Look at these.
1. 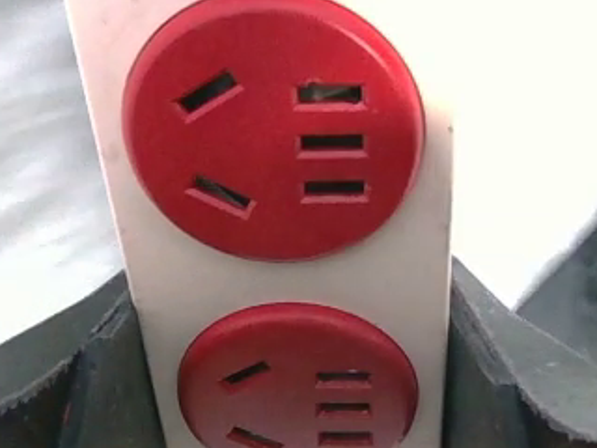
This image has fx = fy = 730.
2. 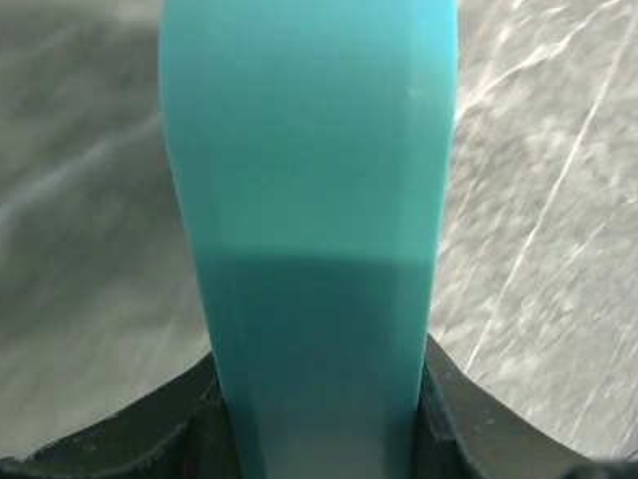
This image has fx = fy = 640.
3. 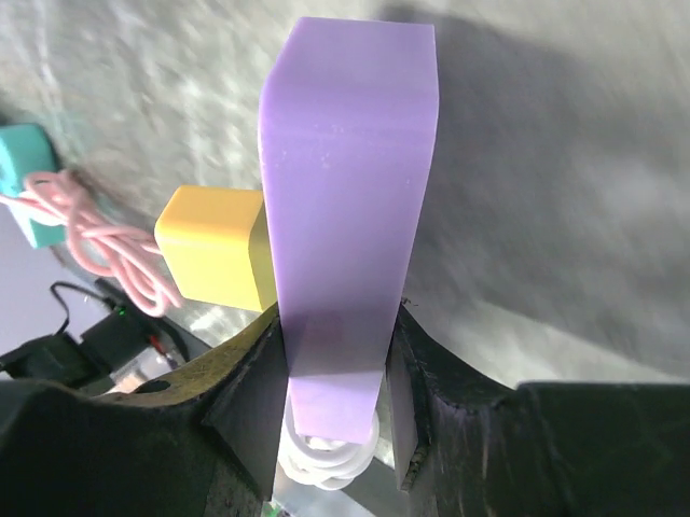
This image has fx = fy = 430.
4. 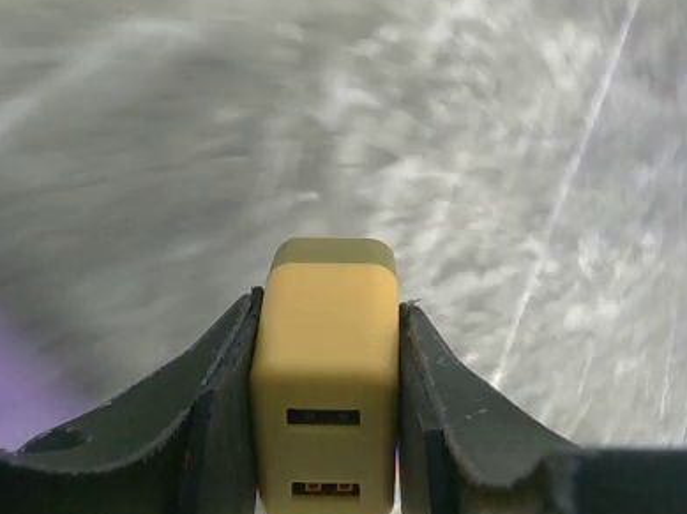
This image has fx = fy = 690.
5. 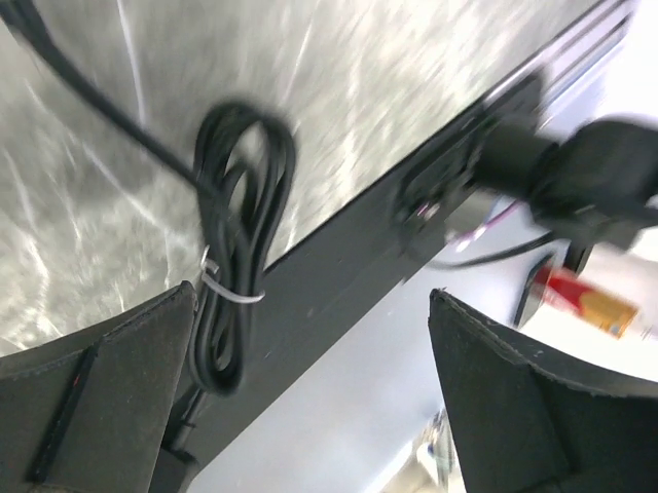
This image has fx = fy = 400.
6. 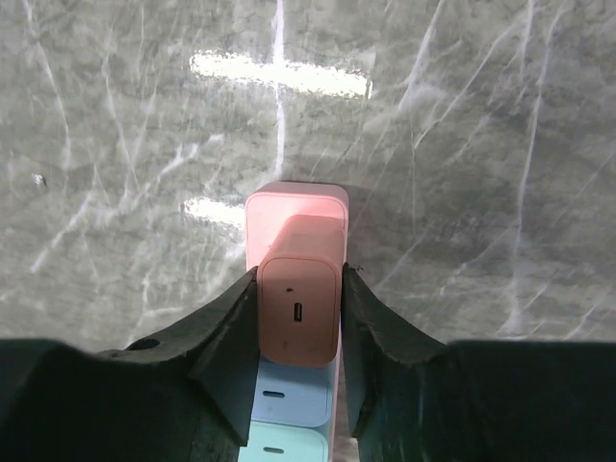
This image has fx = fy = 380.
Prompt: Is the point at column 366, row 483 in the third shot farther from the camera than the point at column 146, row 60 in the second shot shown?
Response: yes

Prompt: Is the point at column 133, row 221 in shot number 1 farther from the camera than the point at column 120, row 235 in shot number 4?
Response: no

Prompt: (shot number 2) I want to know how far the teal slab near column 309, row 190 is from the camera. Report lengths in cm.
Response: 7.2

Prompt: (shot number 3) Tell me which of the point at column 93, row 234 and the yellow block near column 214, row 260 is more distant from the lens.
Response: point at column 93, row 234

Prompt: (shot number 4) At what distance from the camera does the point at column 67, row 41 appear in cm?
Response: 18.9

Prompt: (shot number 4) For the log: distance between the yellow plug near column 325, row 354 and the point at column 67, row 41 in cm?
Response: 12.8

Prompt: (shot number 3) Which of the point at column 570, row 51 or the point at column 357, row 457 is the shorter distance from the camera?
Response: point at column 570, row 51

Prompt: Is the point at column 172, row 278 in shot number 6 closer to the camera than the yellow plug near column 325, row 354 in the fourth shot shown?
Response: no

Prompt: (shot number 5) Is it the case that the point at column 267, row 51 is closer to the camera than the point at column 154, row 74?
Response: no

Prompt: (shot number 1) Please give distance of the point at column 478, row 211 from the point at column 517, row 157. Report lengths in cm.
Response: 2.8

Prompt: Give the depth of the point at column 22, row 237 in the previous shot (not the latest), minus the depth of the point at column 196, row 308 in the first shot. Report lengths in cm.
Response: 5.7

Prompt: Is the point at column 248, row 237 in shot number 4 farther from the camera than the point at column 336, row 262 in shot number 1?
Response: yes

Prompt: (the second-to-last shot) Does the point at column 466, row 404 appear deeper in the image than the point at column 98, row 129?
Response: no

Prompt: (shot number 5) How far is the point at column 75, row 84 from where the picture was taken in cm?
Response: 14.0

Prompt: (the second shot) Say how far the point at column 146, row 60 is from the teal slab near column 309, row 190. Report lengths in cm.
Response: 11.6

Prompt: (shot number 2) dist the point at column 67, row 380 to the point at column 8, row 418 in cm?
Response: 1.7

